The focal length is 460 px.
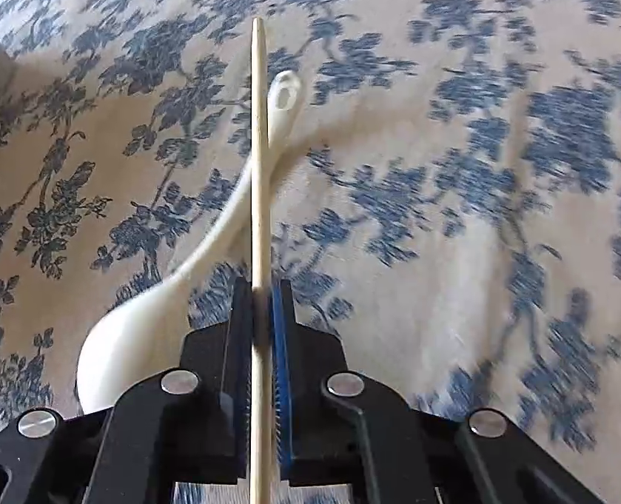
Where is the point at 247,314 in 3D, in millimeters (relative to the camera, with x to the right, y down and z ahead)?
(-14, 15, 106)

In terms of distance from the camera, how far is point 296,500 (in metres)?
0.14

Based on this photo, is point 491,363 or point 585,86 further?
point 585,86

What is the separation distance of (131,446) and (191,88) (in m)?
0.19

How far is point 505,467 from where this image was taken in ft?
0.21

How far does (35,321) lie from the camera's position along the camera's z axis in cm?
17.4

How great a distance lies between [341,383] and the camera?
85mm

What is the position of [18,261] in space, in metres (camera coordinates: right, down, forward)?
(-0.139, 0.009, 0.187)

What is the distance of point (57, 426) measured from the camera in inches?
2.58

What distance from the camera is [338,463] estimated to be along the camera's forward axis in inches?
2.87

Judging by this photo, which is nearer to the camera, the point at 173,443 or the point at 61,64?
the point at 173,443

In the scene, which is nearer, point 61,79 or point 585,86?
point 585,86

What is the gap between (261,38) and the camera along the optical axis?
0.18m

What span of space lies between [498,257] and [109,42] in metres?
0.25

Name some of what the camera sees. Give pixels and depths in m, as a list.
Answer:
- wooden chopstick (260, 157): 0.153 m
- white ceramic spoon (190, 268): 0.174 m

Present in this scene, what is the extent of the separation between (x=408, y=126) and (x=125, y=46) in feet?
0.57

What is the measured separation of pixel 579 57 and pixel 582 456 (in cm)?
19.5

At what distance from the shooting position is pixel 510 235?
170mm
